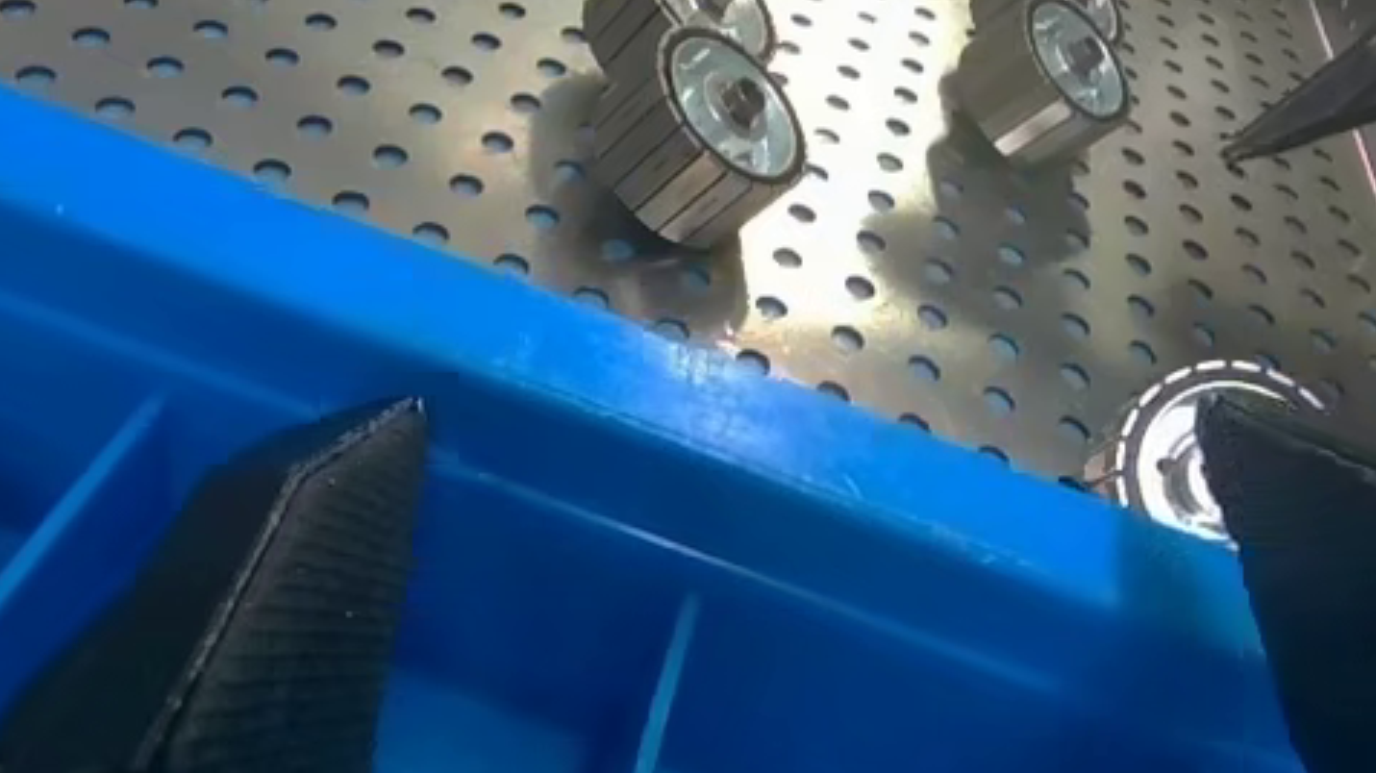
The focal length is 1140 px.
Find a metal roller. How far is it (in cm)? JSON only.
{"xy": [699, 139], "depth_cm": 20.1}
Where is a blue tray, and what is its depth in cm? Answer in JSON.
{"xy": [1019, 713], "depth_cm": 11.1}
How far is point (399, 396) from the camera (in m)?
0.103
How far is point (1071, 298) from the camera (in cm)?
24.9
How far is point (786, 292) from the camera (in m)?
0.223
